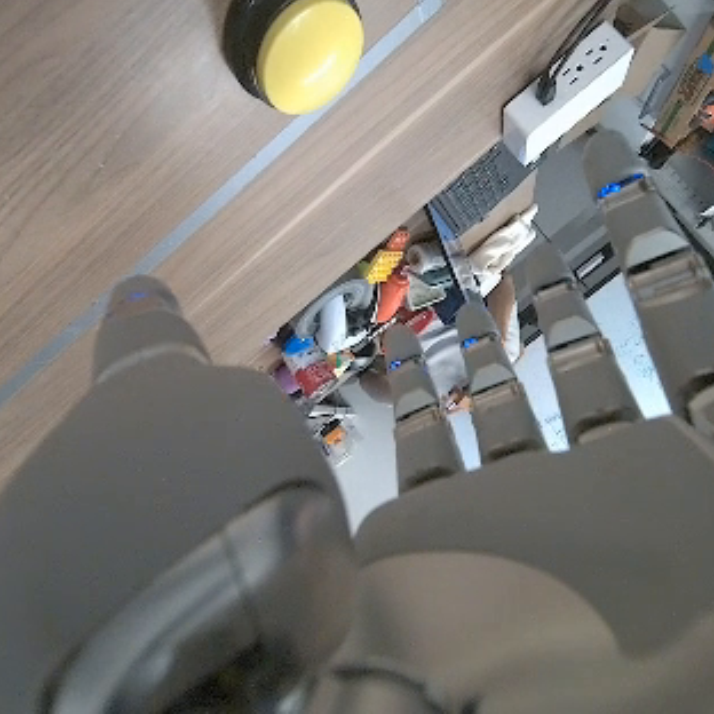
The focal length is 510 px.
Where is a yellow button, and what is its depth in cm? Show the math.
Location: (310, 53)
Endpoints: (266, 96), (352, 10)
Size in the image = sqrt((352 - 266)^2 + (96 - 10)^2) = 122 px
Physical size: about 6.7 cm
Distance from the camera = focal length * physical size / size in the image = 510 * 6.7 / 122 = 28.0 cm
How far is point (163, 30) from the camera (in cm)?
27.1
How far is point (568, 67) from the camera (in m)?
0.55
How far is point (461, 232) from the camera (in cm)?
98.2
